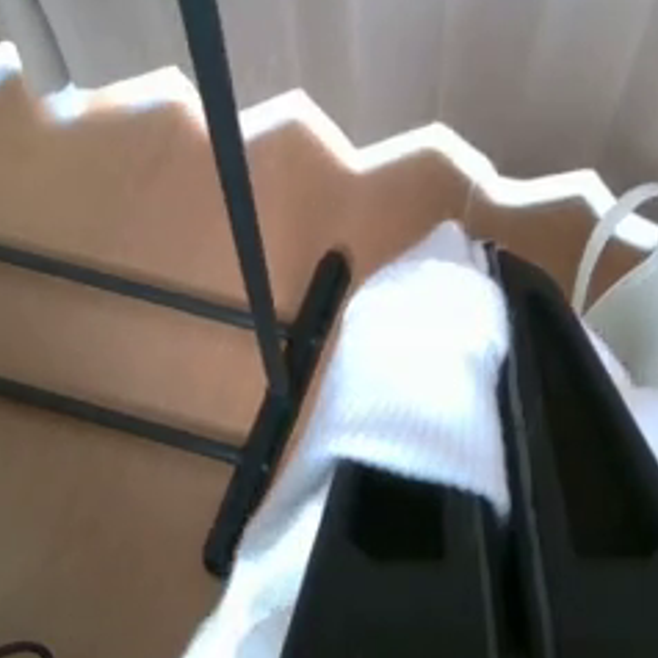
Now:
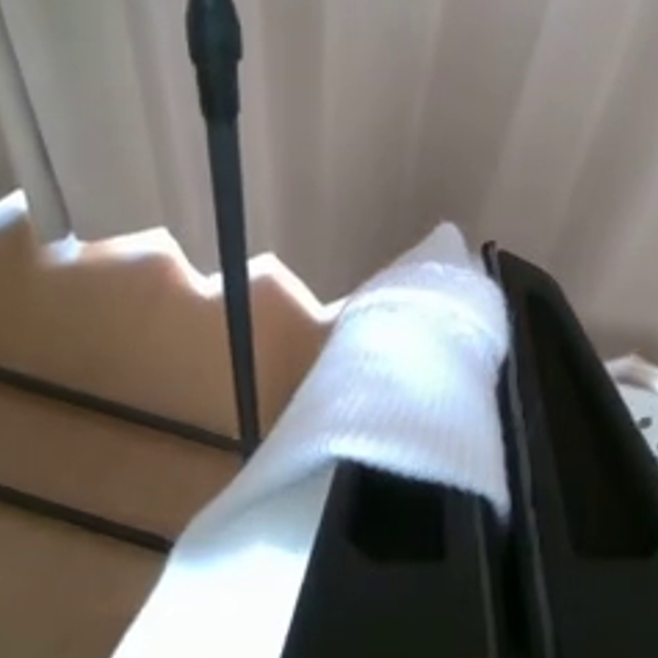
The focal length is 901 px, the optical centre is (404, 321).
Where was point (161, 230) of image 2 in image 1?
[174, 71]
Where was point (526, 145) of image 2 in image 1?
out of view
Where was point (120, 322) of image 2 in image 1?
[121, 187]
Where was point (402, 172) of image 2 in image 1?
out of view
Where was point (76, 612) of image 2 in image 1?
[74, 515]
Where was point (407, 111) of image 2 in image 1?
out of view
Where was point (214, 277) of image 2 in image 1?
hidden
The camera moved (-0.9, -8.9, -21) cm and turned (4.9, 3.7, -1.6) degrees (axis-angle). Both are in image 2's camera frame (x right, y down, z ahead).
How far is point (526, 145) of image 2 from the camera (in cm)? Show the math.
Same point in image 1: out of view, so can't triangulate
Estimated depth ~ 107.5 cm
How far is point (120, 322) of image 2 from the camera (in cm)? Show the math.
Same point in image 1: (121, 187)
Lens distortion: small
With the camera's turn undone = (121, 187) rotated by (-4.9, -3.7, 1.6) degrees = (62, 254)
Shift in y = 254 - 322 = -68 px
Pixels from centre = 254 - 321 = -67 px
Depth = (focal length * move down - pixels from centre * move ahead) / shift = (901 * (-8.9) - (-67) * (-21)) / (-68) = (-8018.9 - 1407) / (-68) = -9425.9 / (-68) = 138.6 cm
